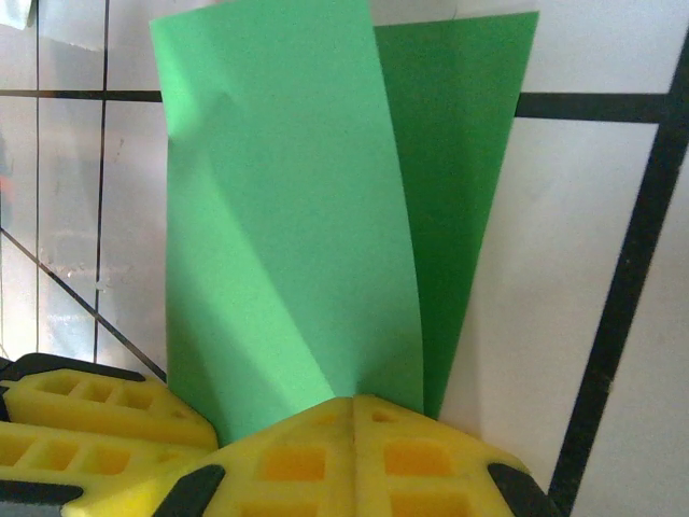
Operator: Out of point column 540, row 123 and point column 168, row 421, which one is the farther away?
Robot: point column 168, row 421
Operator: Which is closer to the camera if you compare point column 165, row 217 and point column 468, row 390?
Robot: point column 468, row 390
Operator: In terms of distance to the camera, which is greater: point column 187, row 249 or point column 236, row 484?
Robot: point column 187, row 249
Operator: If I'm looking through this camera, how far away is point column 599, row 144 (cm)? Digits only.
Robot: 6.2
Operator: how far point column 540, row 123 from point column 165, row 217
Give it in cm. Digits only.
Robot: 12.6
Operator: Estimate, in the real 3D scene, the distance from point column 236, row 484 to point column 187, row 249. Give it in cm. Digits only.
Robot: 8.7
